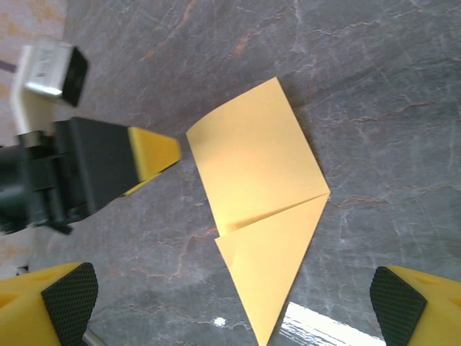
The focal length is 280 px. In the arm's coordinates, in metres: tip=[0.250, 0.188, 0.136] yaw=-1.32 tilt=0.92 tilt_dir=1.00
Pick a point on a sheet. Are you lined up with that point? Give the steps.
Sheet: pixel (259, 194)
Where the gripper would land, going straight down: (357, 248)
Gap right in the image ≈ -0.075 m
Gap up in the image ≈ 0.039 m
Image right, in the arm's axes = (cos(yaw), sin(yaw)) = (cos(-1.32), sin(-1.32)) = (0.248, -0.969)
Image up, in the arm's axes = (-sin(yaw), cos(yaw)) = (0.969, 0.248)
Move = gap right × image right + gap up × image up = -0.075 × (0.248, -0.969) + 0.039 × (0.969, 0.248) = (0.019, 0.082) m
Target = tip + move = (0.250, 0.188) + (0.019, 0.082) = (0.269, 0.270) m
Distance to move = √(0.019² + 0.082²) = 0.084 m
Lined up (within 0.02 m)? 0.084 ≥ 0.02, so no
